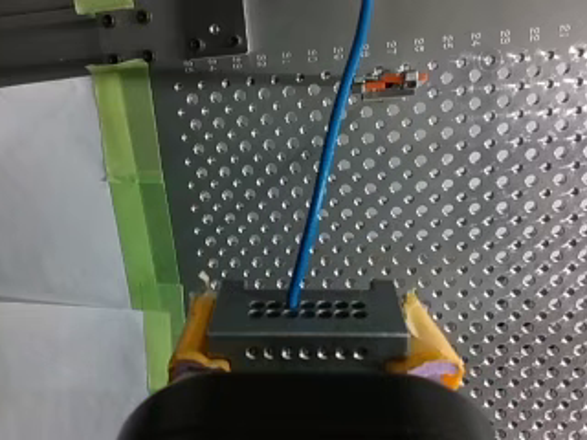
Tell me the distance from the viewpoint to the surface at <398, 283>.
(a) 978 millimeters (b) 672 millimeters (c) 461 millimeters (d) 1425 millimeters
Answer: c
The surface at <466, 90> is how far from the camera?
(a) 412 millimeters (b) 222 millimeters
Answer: a
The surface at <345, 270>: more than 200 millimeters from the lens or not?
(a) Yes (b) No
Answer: a
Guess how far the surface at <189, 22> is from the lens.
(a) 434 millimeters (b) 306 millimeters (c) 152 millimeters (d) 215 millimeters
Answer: a
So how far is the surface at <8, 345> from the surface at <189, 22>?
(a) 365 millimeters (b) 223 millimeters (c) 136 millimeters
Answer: a
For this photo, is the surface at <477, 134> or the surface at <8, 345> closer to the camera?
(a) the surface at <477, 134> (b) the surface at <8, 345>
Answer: a
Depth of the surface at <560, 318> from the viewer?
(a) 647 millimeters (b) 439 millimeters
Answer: b
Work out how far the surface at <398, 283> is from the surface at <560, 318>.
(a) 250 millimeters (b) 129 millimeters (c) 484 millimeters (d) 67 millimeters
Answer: b
